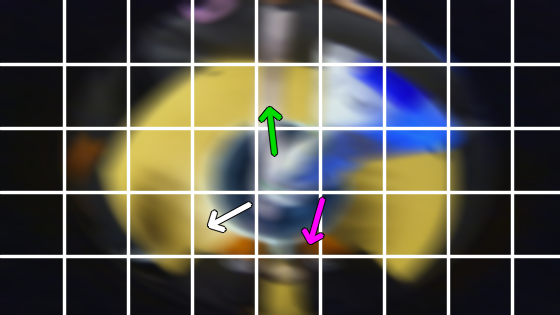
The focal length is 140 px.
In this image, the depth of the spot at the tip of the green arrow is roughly 7.9 centimeters.
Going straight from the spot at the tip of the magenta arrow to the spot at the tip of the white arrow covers 14.0 centimeters.
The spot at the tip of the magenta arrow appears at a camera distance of 8.7 centimeters.
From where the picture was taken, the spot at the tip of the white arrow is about 15.5 centimeters away.
